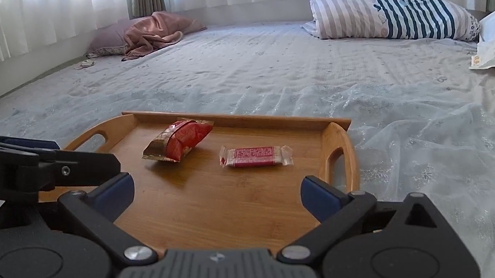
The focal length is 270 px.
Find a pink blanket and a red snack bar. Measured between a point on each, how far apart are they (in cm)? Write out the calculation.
Pink blanket: at (152, 40), depth ≈ 118.8 cm
Red snack bar: at (264, 155), depth ≈ 31.3 cm
Gap in the image plane ≈ 52.0 cm
Depth gap = 118.8 − 31.3 = 87.5 cm
Distance = √(gap in the image plane² + depth gap²) = √(52.0² + 87.5²) = 101.8 cm
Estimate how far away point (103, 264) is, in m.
0.049
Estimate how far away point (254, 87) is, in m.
0.560
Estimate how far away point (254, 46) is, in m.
0.994
